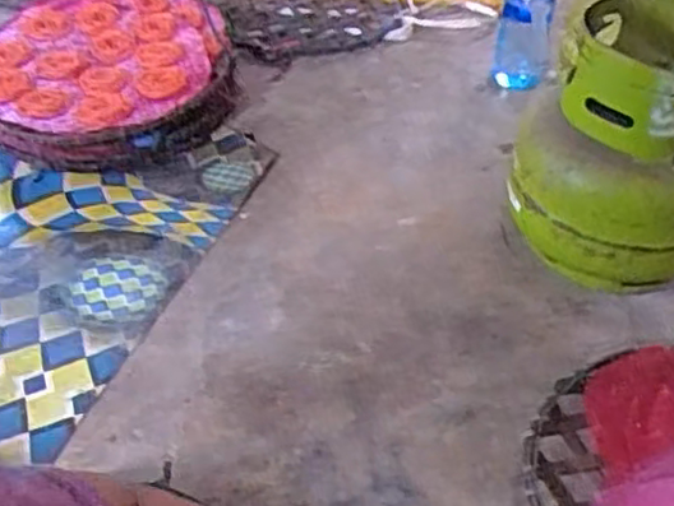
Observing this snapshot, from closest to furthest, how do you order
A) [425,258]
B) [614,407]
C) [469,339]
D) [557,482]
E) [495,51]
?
[557,482]
[614,407]
[469,339]
[425,258]
[495,51]

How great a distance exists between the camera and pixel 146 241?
3.731 feet

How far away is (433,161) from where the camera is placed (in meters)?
1.312

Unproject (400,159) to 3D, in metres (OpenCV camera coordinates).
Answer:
(0.094, -0.138, 1.309)

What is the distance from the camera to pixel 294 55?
1.554 m

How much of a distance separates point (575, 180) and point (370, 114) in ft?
1.602

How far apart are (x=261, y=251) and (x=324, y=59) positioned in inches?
20.44

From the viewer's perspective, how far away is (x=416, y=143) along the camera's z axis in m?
1.348

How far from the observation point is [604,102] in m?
0.938

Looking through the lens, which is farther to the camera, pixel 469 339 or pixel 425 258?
pixel 425 258

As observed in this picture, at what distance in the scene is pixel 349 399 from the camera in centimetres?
94.0

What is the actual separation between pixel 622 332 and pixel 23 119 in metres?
0.868

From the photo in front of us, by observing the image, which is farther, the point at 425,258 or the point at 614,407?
the point at 425,258

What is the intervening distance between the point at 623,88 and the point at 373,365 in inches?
15.58

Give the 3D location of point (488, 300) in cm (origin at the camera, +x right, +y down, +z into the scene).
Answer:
(18.1, 5.7, 104.8)

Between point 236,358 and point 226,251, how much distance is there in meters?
0.197

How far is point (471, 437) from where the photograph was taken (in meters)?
0.893

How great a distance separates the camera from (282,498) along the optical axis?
83.3 cm

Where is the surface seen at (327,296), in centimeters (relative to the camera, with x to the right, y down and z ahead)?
(-1.2, 5.3, 105.6)

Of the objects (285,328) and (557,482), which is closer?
(557,482)

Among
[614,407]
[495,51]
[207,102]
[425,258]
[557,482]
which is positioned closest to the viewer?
[557,482]

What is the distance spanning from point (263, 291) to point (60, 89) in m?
0.494

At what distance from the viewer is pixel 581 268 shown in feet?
3.314
